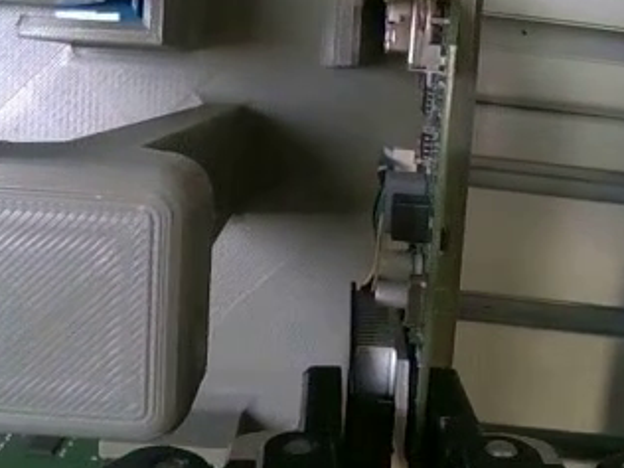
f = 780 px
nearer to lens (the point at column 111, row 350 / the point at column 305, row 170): The point at column 111, row 350.
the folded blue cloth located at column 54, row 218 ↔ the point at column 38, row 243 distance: Not in this picture.
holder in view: Y.
